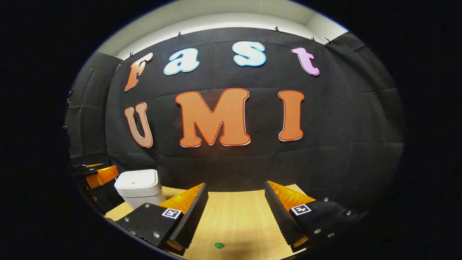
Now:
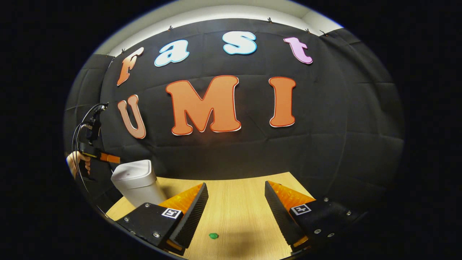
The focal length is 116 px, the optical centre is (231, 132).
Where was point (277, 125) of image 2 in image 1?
[286, 139]
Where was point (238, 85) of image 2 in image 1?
[248, 98]
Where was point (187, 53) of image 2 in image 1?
[197, 63]
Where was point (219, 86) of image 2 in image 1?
[230, 99]
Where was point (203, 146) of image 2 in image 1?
[211, 158]
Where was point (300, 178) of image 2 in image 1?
[306, 190]
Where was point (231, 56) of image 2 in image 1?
[242, 68]
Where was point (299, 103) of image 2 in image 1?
[307, 116]
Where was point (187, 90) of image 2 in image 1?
[197, 101]
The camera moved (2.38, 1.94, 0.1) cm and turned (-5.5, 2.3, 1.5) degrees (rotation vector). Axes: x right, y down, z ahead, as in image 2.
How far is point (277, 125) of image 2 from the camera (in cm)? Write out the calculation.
Same point in image 1: (286, 139)
Lens distortion: small
Without the rotation = (286, 139) rotated by (5.5, -2.3, -1.5) degrees = (280, 126)
Shift in x = 280 - 277 = 3 px, too small to triangulate
Depth by eye: about 59.9 cm
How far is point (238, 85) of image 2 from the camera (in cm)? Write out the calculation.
Same point in image 1: (248, 98)
Lens distortion: too large to triangulate
Depth by eye: about 54.3 cm
